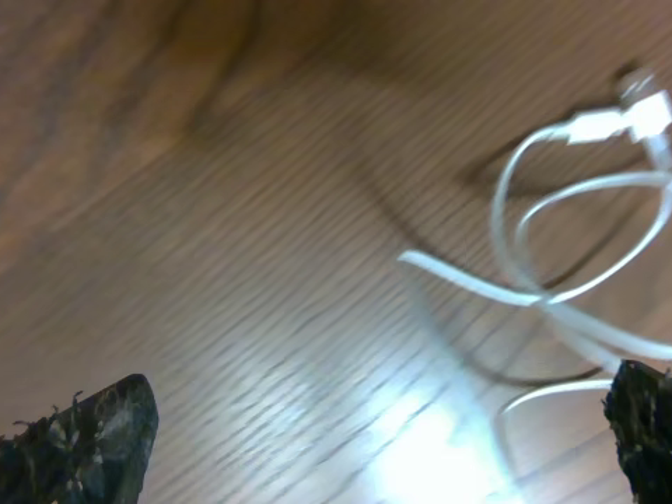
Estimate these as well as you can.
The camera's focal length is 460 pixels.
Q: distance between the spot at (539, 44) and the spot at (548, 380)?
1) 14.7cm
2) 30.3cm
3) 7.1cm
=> 1
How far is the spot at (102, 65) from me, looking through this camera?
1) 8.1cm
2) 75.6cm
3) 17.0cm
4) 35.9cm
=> 3
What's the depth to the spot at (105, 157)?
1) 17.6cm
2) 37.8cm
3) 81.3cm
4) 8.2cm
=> 1
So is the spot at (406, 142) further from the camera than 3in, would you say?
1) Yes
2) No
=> 1
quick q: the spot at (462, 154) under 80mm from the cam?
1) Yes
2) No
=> 2
